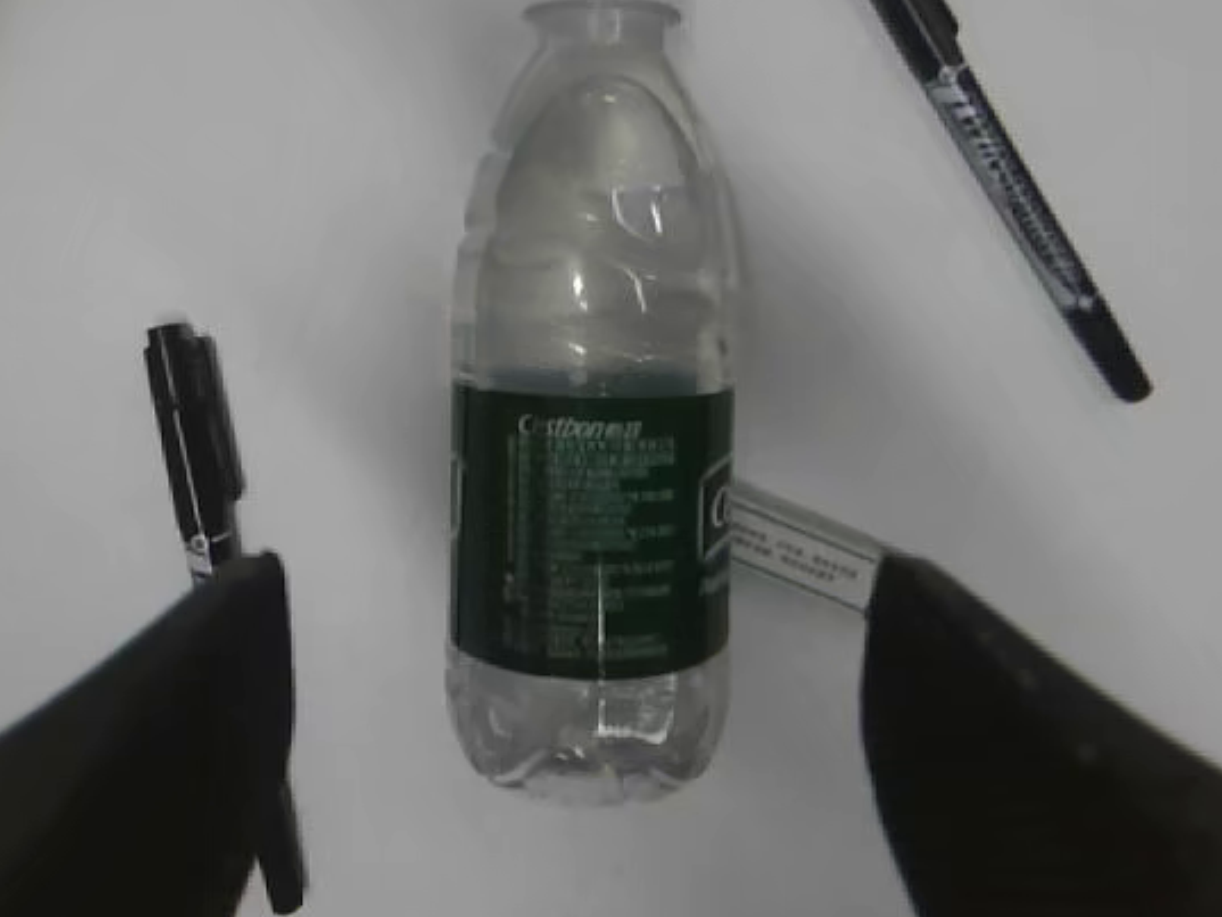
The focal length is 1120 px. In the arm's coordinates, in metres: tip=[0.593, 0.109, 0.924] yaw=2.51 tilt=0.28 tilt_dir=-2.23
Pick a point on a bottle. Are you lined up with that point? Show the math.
Bottle: pixel (592, 276)
Where the gripper would land: (562, 465)
Error right in the picture ≈ 0.006 m
Error up in the picture ≈ 0.036 m
Picture right, in the arm's axes = (cos(yaw), sin(yaw)) = (cos(2.51), sin(2.51)) = (-0.807, 0.590)
Picture up, in the arm's axes = (-sin(yaw), cos(yaw)) = (-0.590, -0.807)
Move = error right · picture right + error up · picture up = 0.006 · (-0.807, 0.590) + 0.036 · (-0.590, -0.807) = (-0.026, -0.026) m
Target = tip + move = (0.593, 0.109) + (-0.026, -0.026) = (0.567, 0.083) m
Length of the move = √((-0.026)² + (-0.026)²) = 0.037 m
Lined up (within 0.02 m)? 0.037 ≥ 0.02, so no
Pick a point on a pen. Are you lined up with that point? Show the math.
Pen: pixel (911, 7)
Where the gripper would land: (562, 465)
Error right in the picture ≈ 0.080 m
Error up in the picture ≈ 0.096 m
Picture right, in the arm's axes = (cos(yaw), sin(yaw)) = (cos(2.51), sin(2.51)) = (-0.807, 0.590)
Picture up, in the arm's axes = (-sin(yaw), cos(yaw)) = (-0.590, -0.807)
Move = error right · picture right + error up · picture up = 0.080 · (-0.807, 0.590) + 0.096 · (-0.590, -0.807) = (-0.121, -0.030) m
Target = tip + move = (0.593, 0.109) + (-0.121, -0.030) = (0.472, 0.079) m
Length of the move = √((-0.121)² + (-0.030)²) = 0.125 m
Lined up (within 0.02 m)? 0.125 ≥ 0.02, so no
